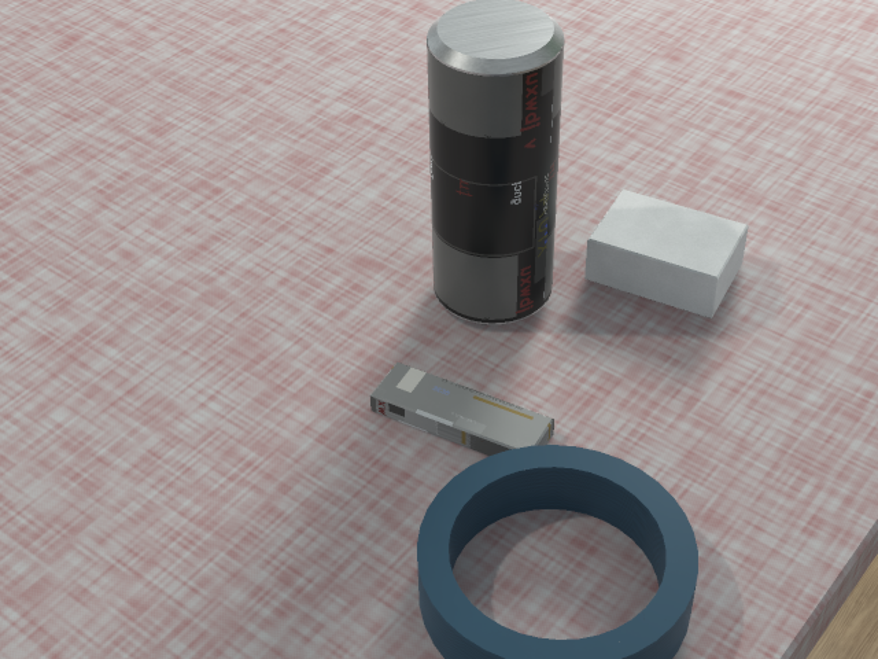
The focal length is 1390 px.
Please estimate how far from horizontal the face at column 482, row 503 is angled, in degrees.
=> 90
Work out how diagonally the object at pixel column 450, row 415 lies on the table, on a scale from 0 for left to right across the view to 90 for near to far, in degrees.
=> 28
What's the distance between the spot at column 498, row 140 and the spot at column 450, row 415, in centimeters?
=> 11
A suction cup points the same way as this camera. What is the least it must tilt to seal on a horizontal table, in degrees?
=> 47
